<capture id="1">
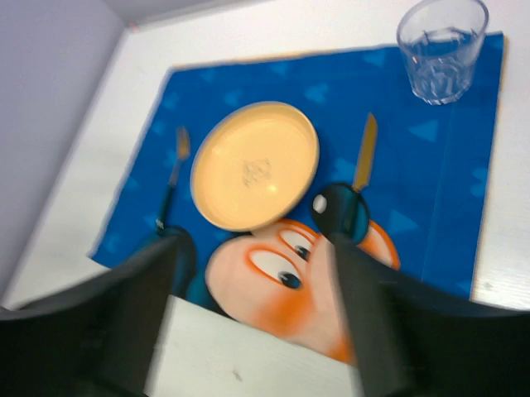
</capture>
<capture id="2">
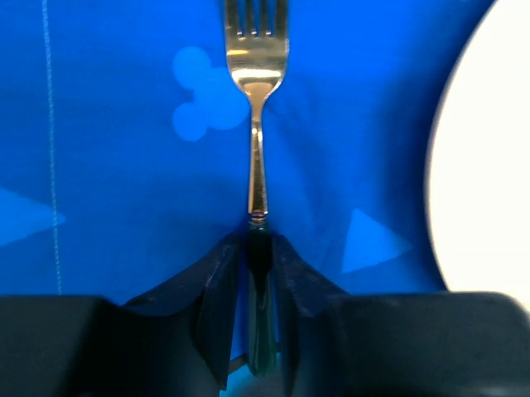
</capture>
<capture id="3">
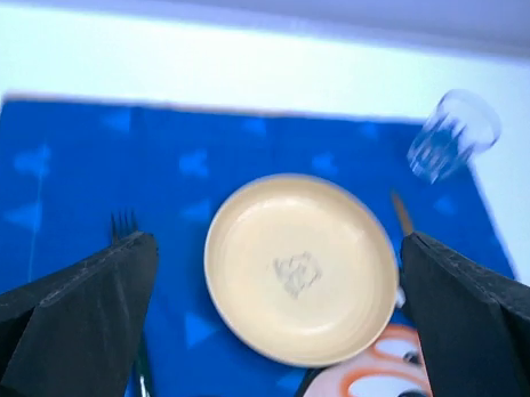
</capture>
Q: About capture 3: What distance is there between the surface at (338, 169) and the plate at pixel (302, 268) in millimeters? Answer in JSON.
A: {"answer_mm": 144}
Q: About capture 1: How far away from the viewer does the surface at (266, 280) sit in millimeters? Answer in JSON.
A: {"answer_mm": 413}
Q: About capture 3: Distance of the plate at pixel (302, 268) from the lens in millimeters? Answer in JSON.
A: {"answer_mm": 459}
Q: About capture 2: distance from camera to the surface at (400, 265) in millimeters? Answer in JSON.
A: {"answer_mm": 157}
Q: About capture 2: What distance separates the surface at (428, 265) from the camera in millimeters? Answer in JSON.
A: {"answer_mm": 157}
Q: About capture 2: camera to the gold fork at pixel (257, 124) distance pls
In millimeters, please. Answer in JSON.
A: {"answer_mm": 134}
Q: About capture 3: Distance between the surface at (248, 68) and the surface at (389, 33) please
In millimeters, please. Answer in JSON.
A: {"answer_mm": 272}
